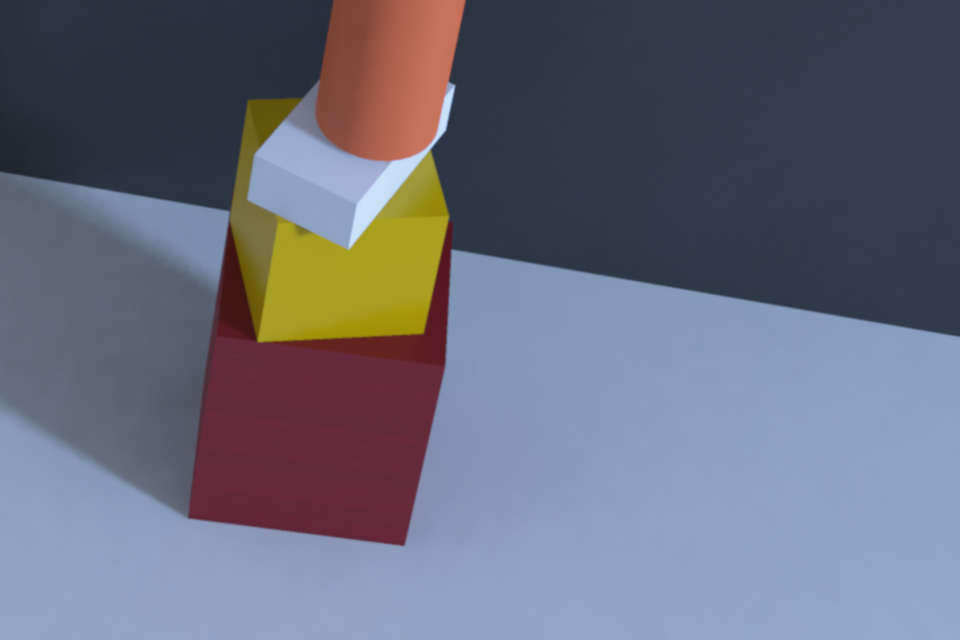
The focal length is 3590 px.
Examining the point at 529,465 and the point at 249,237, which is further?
the point at 529,465

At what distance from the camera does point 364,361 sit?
1.07m

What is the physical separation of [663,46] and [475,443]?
0.14m

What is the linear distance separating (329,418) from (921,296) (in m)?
0.24

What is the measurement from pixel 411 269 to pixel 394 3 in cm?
10.4

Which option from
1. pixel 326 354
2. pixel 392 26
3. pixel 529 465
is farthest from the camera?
pixel 529 465

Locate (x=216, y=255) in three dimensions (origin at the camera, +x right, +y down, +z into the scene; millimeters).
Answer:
(-88, -22, 1203)

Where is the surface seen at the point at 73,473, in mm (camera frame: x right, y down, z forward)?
(-128, 48, 1128)

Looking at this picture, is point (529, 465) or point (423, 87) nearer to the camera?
point (423, 87)

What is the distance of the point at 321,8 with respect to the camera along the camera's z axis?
1148 mm

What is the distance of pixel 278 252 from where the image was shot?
1036 mm

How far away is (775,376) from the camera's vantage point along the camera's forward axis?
120.6cm

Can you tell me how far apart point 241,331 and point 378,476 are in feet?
0.24

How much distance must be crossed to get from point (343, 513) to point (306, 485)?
1.7 cm

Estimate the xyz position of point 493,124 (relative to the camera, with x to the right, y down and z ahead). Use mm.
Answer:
(4, -64, 1179)

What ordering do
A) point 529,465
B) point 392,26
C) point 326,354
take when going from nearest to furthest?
point 392,26, point 326,354, point 529,465

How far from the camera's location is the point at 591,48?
3.777ft

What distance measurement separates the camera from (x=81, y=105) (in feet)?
3.90

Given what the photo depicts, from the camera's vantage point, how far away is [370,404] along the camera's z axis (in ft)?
3.55

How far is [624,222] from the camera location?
1.21m

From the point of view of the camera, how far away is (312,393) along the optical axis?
1.08 meters

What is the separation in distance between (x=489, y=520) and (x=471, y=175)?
124 mm
